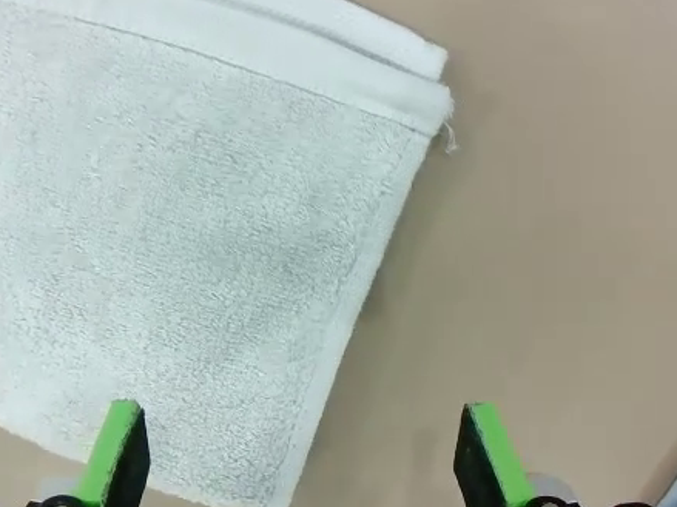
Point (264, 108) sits 16.4cm from the camera.
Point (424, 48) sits 16.3cm from the camera.
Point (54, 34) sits 15.4cm from the camera.
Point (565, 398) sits 19.6cm from the camera.
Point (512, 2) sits 16.1cm from the camera.
